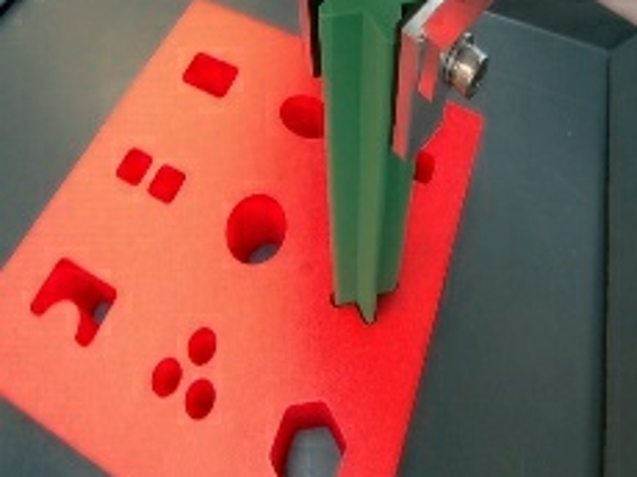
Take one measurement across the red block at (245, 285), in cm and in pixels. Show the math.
Actual size ≈ 22.7 cm
Endpoints: (53, 203), (422, 362)
Size in pixels = √((422 - 53)² + (362 - 203)²) = 402 px
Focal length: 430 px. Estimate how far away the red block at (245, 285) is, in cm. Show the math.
Depth = focal length × actual size / size in pixels = 430 × 22.7 / 402 = 24.3 cm
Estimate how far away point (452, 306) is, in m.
0.289
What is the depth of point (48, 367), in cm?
21.9
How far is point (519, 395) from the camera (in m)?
0.267
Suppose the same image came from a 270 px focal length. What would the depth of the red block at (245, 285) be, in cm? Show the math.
Depth = focal length × actual size / size in pixels = 270 × 22.7 / 402 = 15.2 cm
